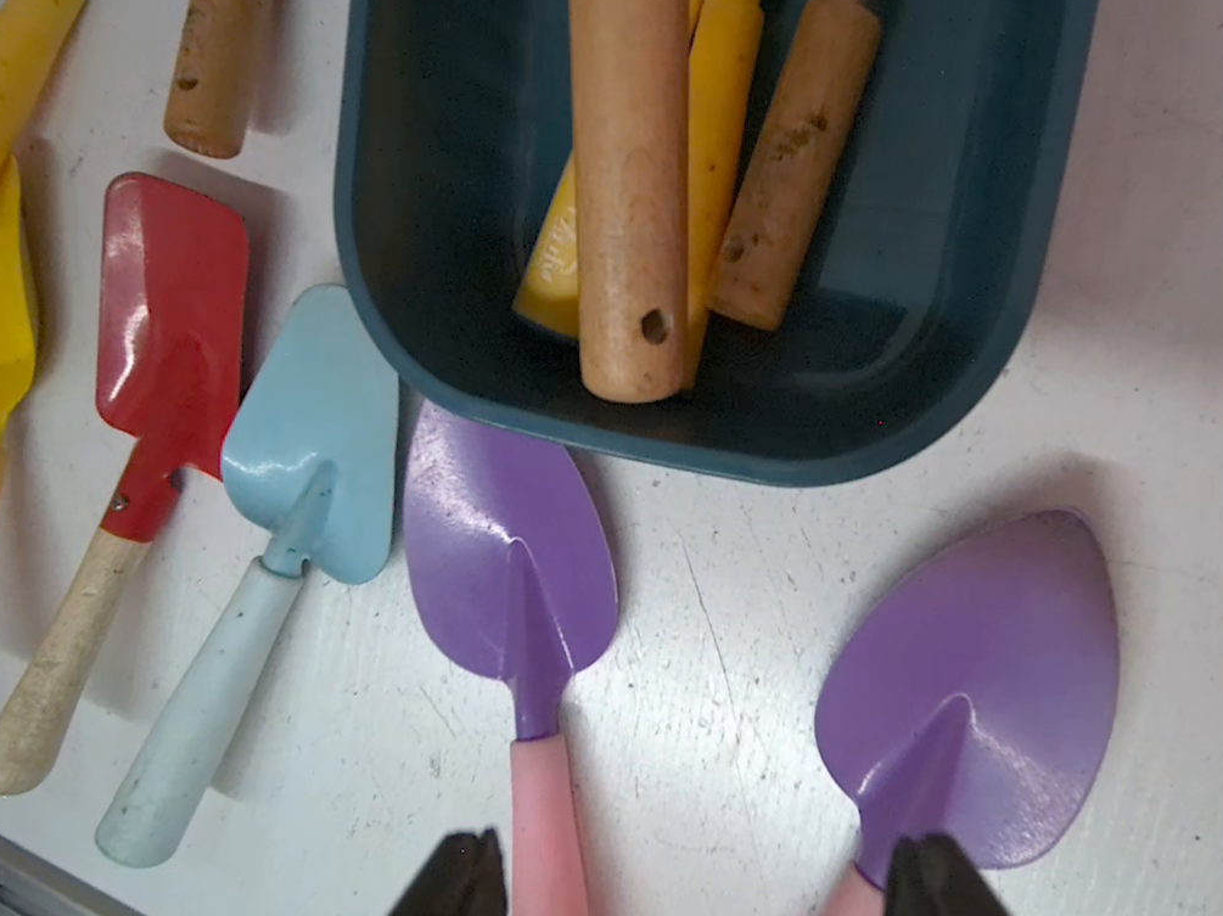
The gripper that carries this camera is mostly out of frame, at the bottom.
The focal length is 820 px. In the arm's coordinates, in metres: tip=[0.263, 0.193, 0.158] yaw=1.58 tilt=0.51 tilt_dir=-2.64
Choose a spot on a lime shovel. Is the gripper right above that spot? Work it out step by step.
Lime shovel: pixel (630, 172)
Where the gripper would land: (851, 596)
Gap right in the image ≈ -0.042 m
Gap up in the image ≈ 0.099 m
Image right, in the arm's axes = (cos(yaw), sin(yaw)) = (cos(1.58), sin(1.58)) = (-0.009, 1.000)
Image up, in the arm's axes = (-sin(yaw), cos(yaw)) = (-1.000, -0.009)
Move = gap right × image right + gap up × image up = -0.042 × (-0.009, 1.000) + 0.099 × (-1.000, -0.009) = (-0.099, -0.043) m
New position = tip + move = (0.263, 0.193) + (-0.099, -0.043) = (0.164, 0.150) m
Distance to move = √((-0.099)² + (-0.043)²) = 0.108 m
Lined up (within 0.02 m)? 0.108 ≥ 0.02, so no
